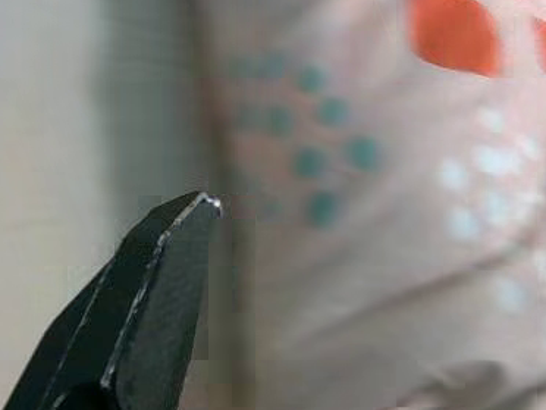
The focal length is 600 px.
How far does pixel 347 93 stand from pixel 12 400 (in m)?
0.21

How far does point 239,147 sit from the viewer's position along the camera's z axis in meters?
0.30

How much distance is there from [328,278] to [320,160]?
51mm

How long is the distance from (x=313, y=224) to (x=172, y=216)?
16.6cm

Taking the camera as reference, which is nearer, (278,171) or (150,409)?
(150,409)

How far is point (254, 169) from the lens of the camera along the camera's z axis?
0.946ft

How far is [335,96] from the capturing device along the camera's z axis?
265mm

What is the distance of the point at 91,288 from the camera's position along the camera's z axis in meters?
0.08

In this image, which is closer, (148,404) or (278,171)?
(148,404)

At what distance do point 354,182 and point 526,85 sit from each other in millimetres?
127

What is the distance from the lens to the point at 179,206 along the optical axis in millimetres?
102

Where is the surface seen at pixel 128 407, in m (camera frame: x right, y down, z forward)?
(-0.017, 0.024, 0.077)

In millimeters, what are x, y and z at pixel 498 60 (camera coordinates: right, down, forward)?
(117, -75, 296)

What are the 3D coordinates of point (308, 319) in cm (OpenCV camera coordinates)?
(1.5, 4.6, 24.9)

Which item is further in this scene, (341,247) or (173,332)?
(341,247)

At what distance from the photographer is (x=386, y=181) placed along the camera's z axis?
9.72 inches

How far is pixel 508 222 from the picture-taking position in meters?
0.25

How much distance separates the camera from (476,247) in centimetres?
23.7

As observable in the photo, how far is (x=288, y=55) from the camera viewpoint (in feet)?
0.93

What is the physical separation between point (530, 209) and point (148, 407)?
0.718ft

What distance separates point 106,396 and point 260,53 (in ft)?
0.79
